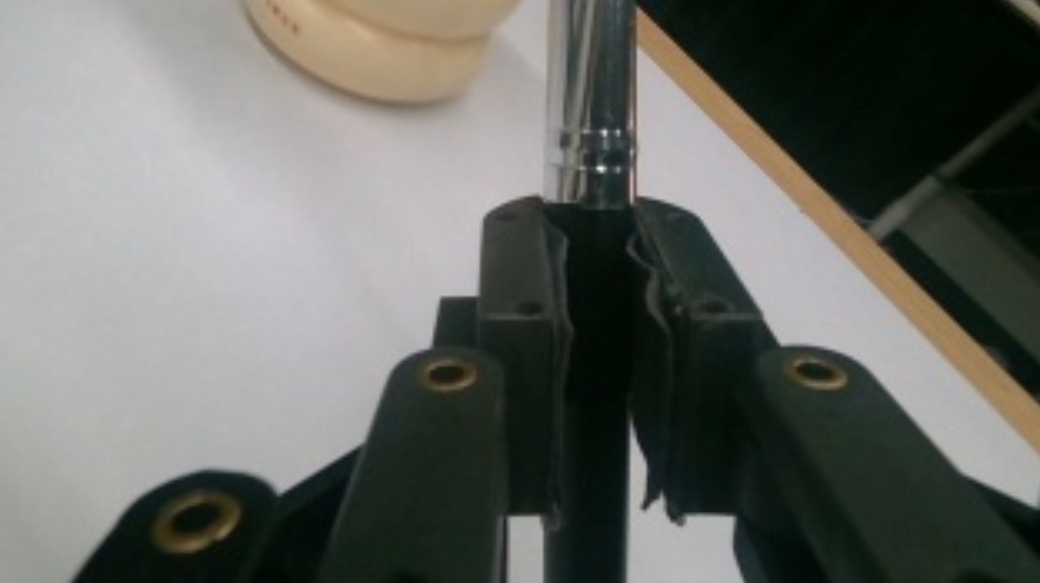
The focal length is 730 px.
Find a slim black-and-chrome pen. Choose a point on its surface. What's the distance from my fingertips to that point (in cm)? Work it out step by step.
Where the fingertips would meet: at (579, 255), depth: about 11.2 cm
Slim black-and-chrome pen: at (588, 28), depth: about 10.2 cm
Forward = object depth - fingertip depth = 10.2 - 11.2 = -1.0 cm
Right of the fingertips: about 0.0 cm
Down from the fingertips: about -3.2 cm
Straight-line distance = sqrt(forward^2 + right^2 + down^2) = sqrt((-1.0)^2 + 0.0^2 + (-3.2)^2) = 3.4 cm
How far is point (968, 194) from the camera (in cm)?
154.2
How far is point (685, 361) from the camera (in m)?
0.075
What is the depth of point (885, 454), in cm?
5.8
